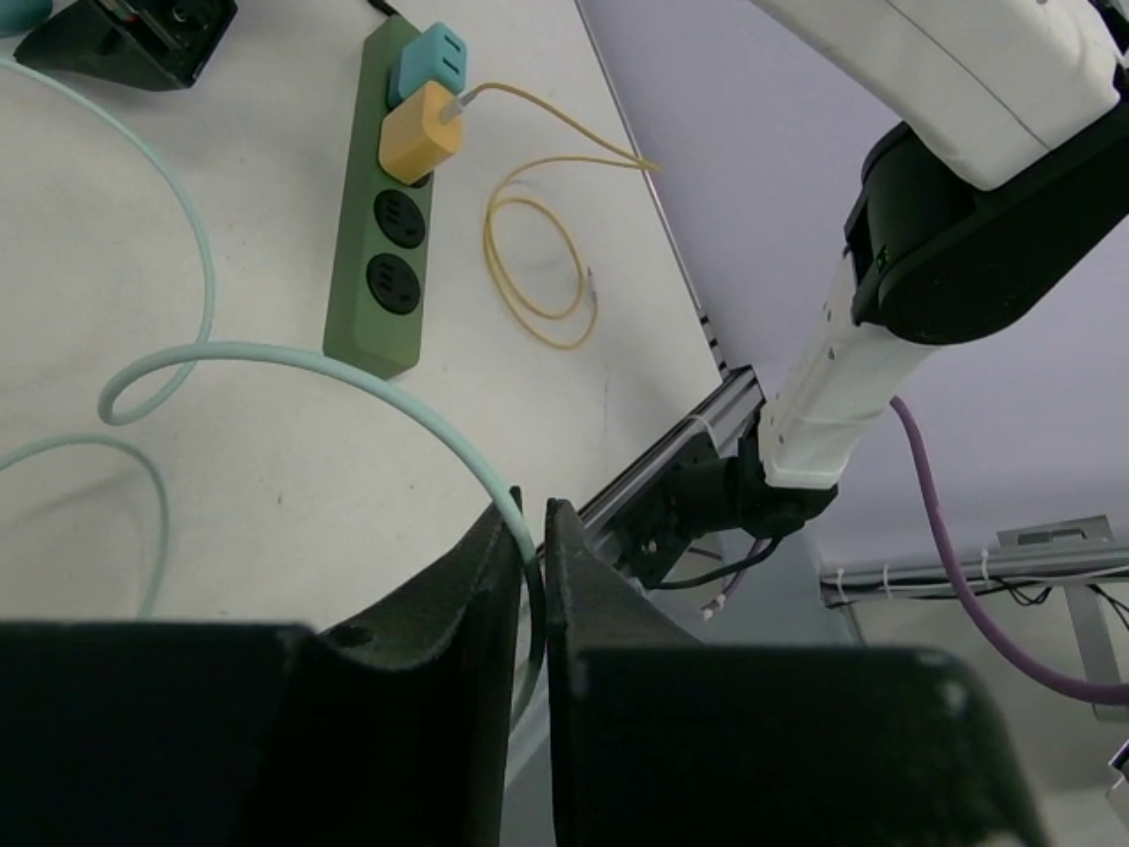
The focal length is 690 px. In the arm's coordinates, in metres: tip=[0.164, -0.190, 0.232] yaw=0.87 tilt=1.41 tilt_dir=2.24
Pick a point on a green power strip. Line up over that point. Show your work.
Green power strip: at (374, 318)
Going straight down, the gripper lands at: (132, 612)
Gap right in the picture: about 0.071 m
Gap up in the picture: about 0.166 m
Picture right, in the arm's axes = (cos(yaw), sin(yaw)) = (cos(0.87), sin(0.87)) = (0.645, 0.764)
Picture up, in the arm's axes = (-sin(yaw), cos(yaw)) = (-0.764, 0.645)
Move = gap right * picture right + gap up * picture up = 0.071 * (0.645, 0.764) + 0.166 * (-0.764, 0.645) = (-0.081, 0.161) m
New position = tip + move = (0.164, -0.190) + (-0.081, 0.161) = (0.083, -0.029) m
Distance to move = sqrt((-0.081)^2 + 0.161^2) = 0.180 m
Lined up to begin with (within 0.02 m)? 0.180 >= 0.02, so no
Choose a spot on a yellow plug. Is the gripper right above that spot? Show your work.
Yellow plug: at (417, 142)
Going straight down, the gripper lands at: (132, 612)
Gap right in the picture: about 0.057 m
Gap up in the picture: about 0.261 m
Picture right, in the arm's axes = (cos(yaw), sin(yaw)) = (cos(0.87), sin(0.87)) = (0.645, 0.764)
Picture up, in the arm's axes = (-sin(yaw), cos(yaw)) = (-0.764, 0.645)
Move = gap right * picture right + gap up * picture up = 0.057 * (0.645, 0.764) + 0.261 * (-0.764, 0.645) = (-0.163, 0.212) m
New position = tip + move = (0.164, -0.190) + (-0.163, 0.212) = (0.001, 0.022) m
Distance to move = sqrt((-0.163)^2 + 0.212^2) = 0.267 m
Lined up (within 0.02 m)? 0.267 >= 0.02, so no
